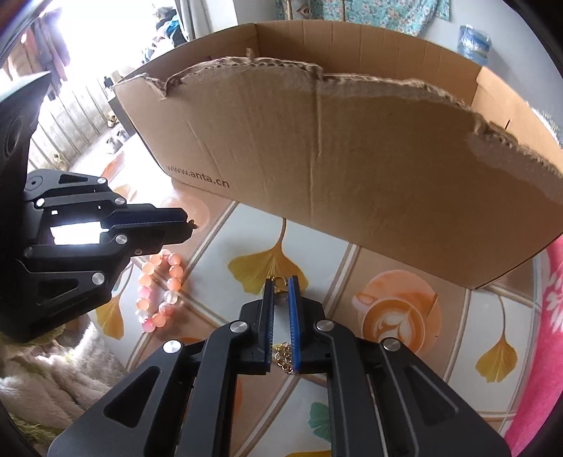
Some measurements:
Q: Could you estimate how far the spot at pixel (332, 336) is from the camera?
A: 7.3 centimeters
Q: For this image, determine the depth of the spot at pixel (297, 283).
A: 11.4 centimeters
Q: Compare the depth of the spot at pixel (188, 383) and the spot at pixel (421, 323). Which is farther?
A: the spot at pixel (421, 323)
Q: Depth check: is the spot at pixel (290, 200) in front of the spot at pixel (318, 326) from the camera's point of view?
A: no
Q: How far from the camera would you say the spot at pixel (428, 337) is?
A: 10.2 centimeters
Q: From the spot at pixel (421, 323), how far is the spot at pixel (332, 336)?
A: 8.1 centimeters
